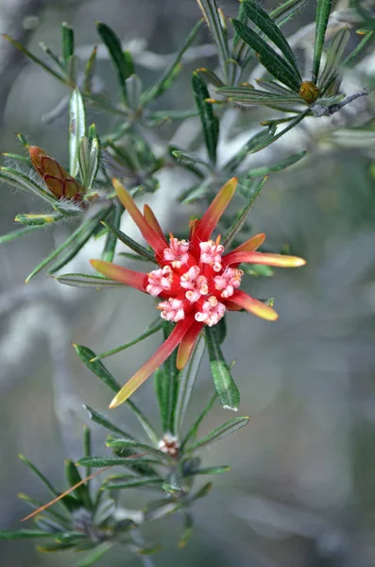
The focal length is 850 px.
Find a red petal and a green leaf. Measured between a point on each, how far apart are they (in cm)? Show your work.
Red petal: at (153, 361), depth ≈ 17.8 cm
Green leaf: at (187, 385), depth ≈ 21.2 cm
Offset in the image plane ≈ 1.1 cm
Depth offset = 21.2 - 17.8 = 3.4 cm
Distance = √(offset in the image plane² + depth offset²) = √(1.1² + 3.4²) = 3.6 cm
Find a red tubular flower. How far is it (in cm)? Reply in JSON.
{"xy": [191, 280], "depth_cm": 18.7}
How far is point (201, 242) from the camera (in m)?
0.190
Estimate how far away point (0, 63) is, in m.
0.272
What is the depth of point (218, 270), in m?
0.186
